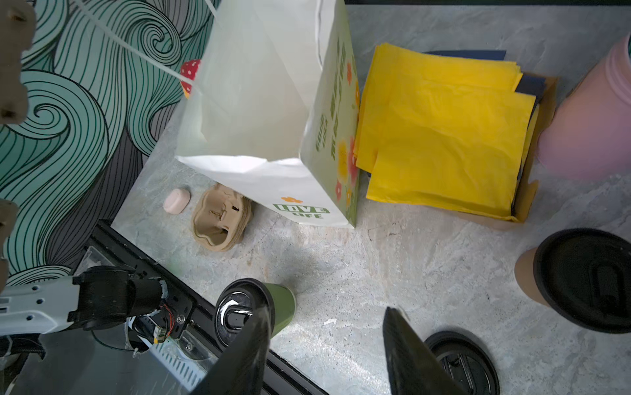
gripper tip distance to the black lid @ column 581, row 266: 27.1 cm
